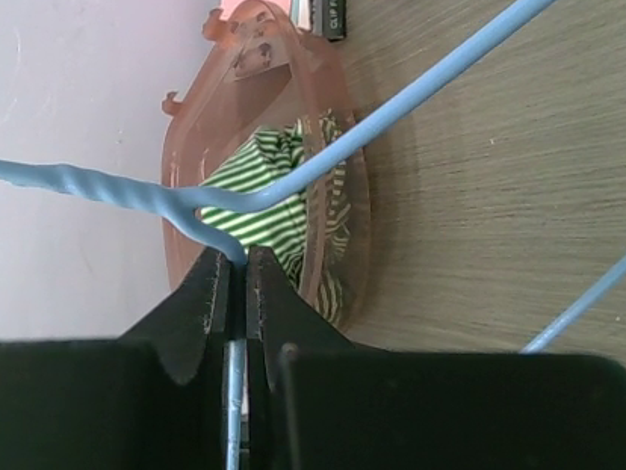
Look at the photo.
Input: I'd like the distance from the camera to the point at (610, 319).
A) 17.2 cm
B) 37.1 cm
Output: B
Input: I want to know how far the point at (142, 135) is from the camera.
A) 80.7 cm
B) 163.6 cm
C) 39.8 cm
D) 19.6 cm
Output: A
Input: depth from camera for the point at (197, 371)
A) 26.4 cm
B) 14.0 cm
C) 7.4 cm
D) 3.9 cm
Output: C
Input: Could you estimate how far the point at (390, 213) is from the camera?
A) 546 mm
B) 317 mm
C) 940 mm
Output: A
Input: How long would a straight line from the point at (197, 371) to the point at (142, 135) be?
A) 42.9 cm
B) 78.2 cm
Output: B
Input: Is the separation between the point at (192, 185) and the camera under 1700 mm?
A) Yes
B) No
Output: A
